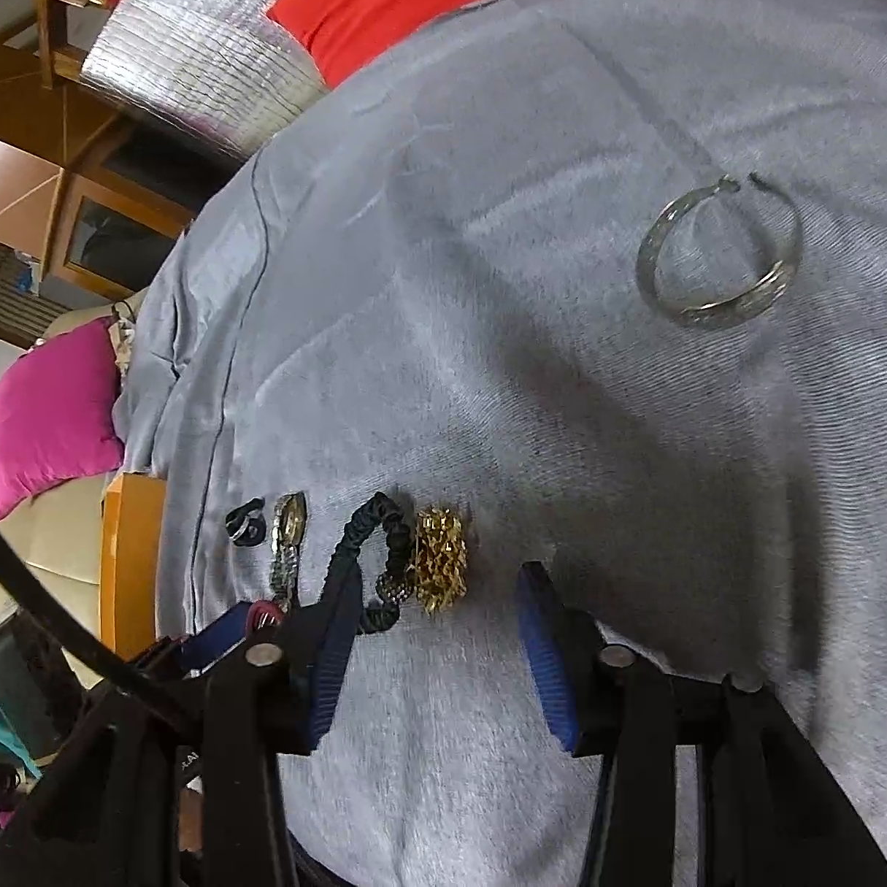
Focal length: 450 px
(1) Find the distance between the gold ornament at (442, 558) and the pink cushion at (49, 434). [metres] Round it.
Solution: 0.85 metres.
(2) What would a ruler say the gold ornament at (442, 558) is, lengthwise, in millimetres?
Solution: 36 millimetres.
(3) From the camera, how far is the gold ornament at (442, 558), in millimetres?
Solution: 151 millimetres.
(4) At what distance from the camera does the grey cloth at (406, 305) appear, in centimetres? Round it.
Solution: 22 centimetres.
